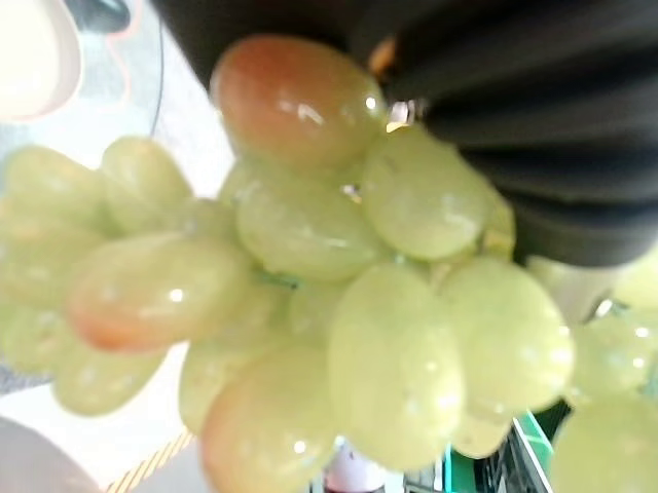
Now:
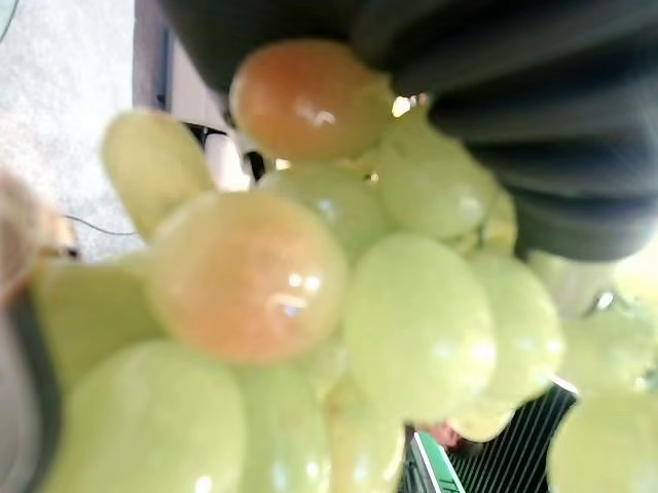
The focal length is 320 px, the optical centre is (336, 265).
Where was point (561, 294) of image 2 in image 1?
moved
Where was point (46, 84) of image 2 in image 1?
[176, 149]
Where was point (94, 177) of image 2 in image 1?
hidden
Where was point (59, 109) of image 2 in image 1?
[186, 167]
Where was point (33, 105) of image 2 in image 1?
hidden
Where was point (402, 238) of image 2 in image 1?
moved
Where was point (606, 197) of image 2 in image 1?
on the gripper
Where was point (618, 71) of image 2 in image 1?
on the gripper
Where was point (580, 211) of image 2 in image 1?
on the gripper
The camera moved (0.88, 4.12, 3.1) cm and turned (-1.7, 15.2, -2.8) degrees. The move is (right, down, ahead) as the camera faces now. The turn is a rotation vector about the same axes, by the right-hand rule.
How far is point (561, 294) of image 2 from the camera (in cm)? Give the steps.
Match in image 1: it moved, so can't triangulate
Estimated depth ~ 7.8 cm
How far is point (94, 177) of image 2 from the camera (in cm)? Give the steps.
Match in image 1: hidden, so can't triangulate
Estimated depth ~ 111.5 cm
